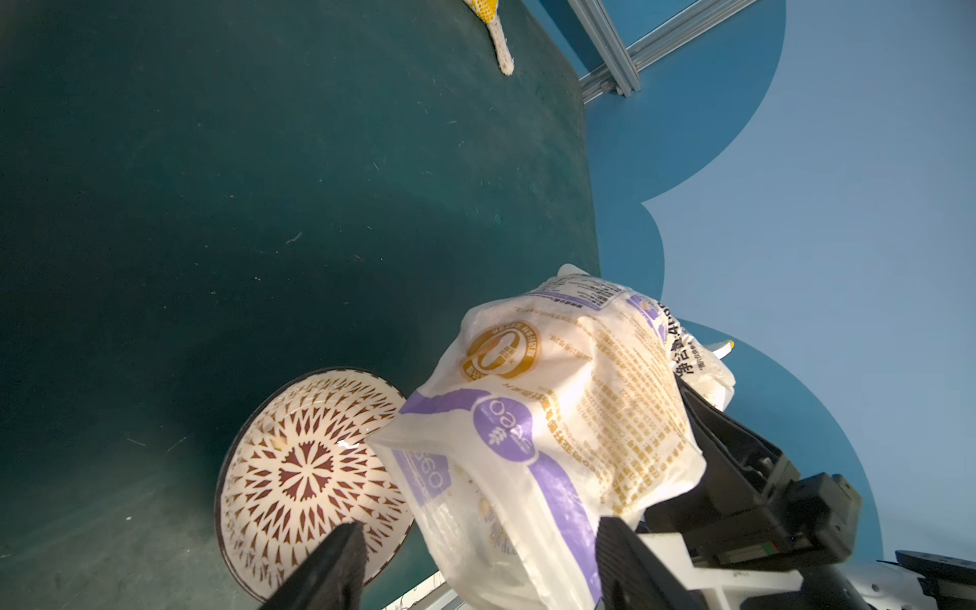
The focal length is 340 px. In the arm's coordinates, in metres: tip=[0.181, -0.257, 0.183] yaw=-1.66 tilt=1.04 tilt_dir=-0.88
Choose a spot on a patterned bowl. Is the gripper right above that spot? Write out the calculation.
Patterned bowl: pixel (303, 477)
Spot straight below the gripper: (272, 459)
Error right in the picture ≈ 0.019 m
Error up in the picture ≈ -0.012 m
Picture right, in the arm's axes = (cos(yaw), sin(yaw)) = (cos(-1.66), sin(-1.66)) = (-0.089, -0.996)
Picture up, in the arm's axes = (-sin(yaw), cos(yaw)) = (0.996, -0.089)
Move = error right × picture right + error up × picture up = 0.019 × (-0.089, -0.996) + (-0.012) × (0.996, -0.089) = (-0.014, -0.018) m
Target = tip + move = (0.181, -0.257) + (-0.014, -0.018) = (0.167, -0.275) m
Distance to move = √((-0.014)² + (-0.018)²) = 0.023 m
Lined up (within 0.02 m)? 0.023 ≥ 0.02, so no
